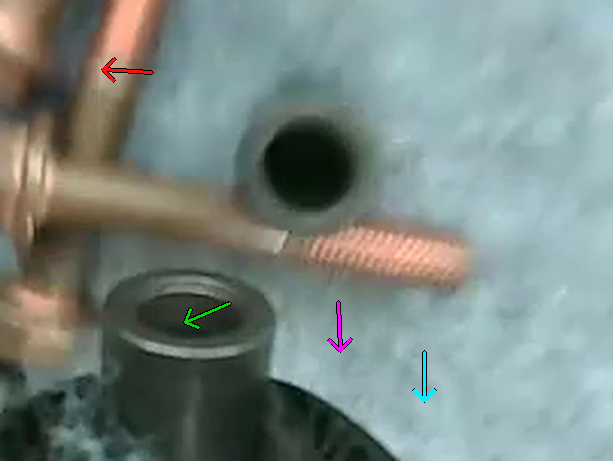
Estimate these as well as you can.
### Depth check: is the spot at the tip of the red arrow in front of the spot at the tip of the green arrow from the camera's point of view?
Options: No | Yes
No

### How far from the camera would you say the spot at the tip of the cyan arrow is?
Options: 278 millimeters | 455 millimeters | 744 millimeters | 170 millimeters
170 millimeters

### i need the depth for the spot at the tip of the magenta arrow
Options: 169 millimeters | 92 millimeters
169 millimeters

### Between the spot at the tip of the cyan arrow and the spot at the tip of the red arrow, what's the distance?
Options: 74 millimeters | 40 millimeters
74 millimeters

